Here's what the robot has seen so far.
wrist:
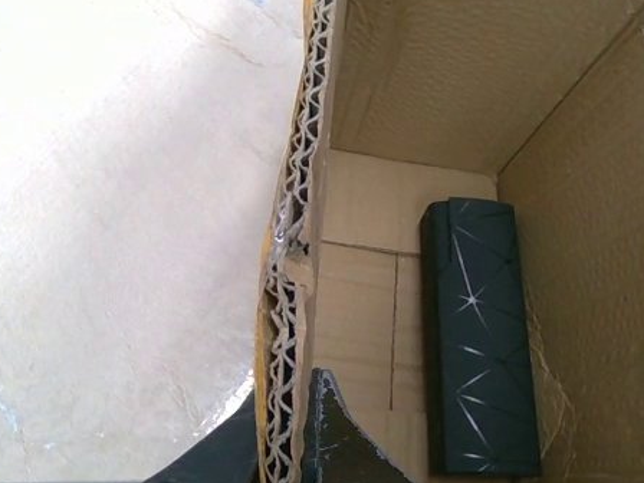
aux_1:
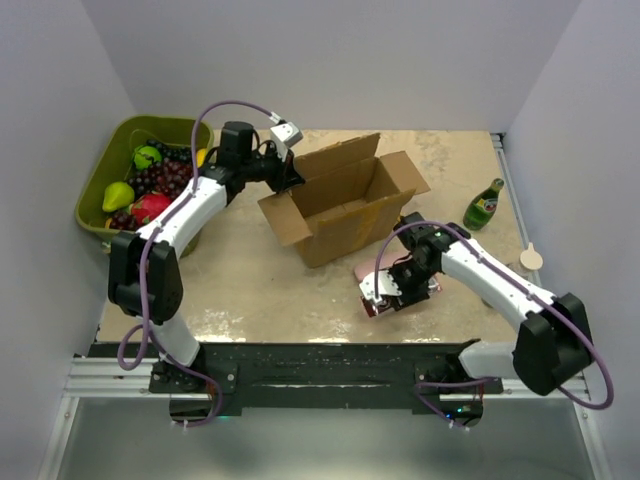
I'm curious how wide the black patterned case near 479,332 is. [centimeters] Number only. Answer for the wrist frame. 5.8
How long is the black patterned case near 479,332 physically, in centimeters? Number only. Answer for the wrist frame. 16.0
